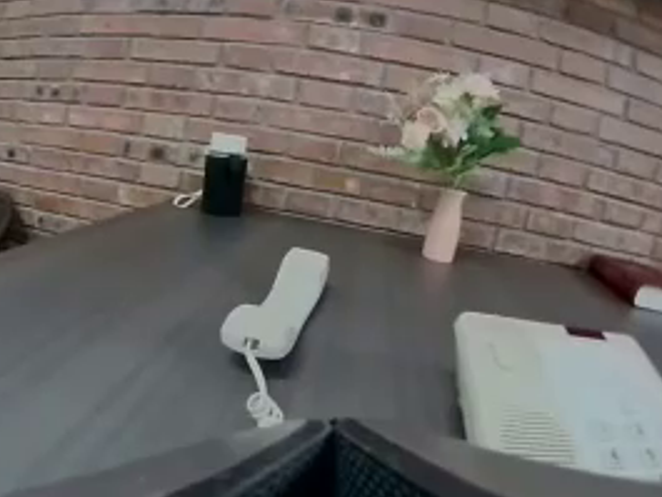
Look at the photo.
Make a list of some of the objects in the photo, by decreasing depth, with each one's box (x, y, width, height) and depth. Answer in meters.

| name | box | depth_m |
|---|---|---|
| black pen holder | [200, 152, 47, 65] | 0.691 |
| pink flower vase | [422, 187, 45, 75] | 0.649 |
| white telephone handset | [220, 247, 110, 180] | 0.263 |

